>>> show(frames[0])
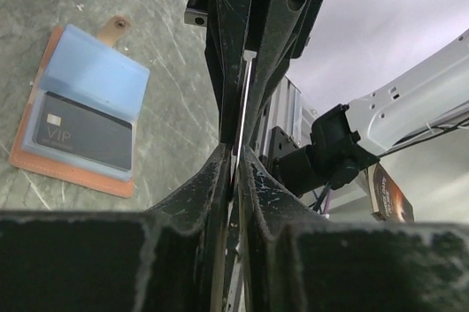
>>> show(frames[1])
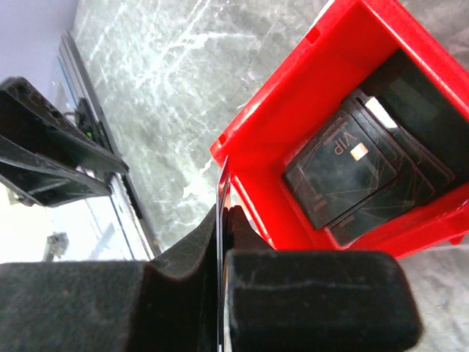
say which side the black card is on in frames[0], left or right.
Left.
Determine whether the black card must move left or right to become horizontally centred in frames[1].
Left.
